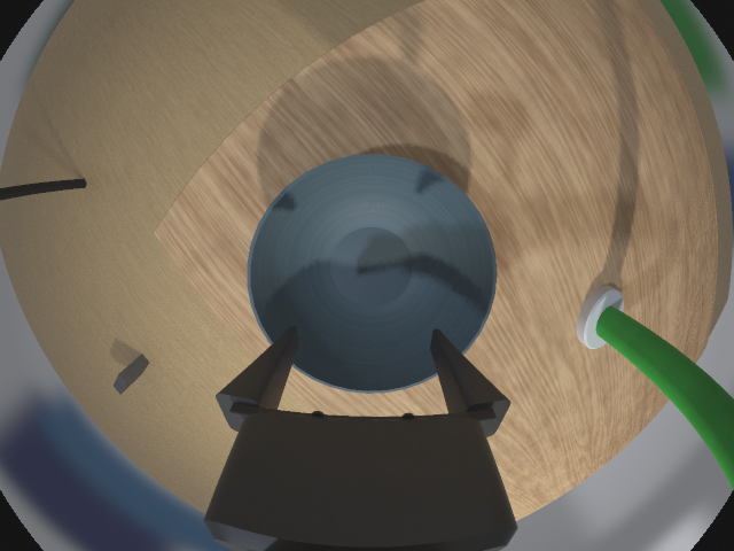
Would the bowl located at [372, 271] remain out ahead of the end effector after it moves 4 centimetres forward? yes
Could you work out how far sideways the hand needs to shift to line up with pixel [545, 217]? right 19 centimetres
In the direction the fingers point, how far is pixel [438, 315] ahead of the jaws? about 7 centimetres
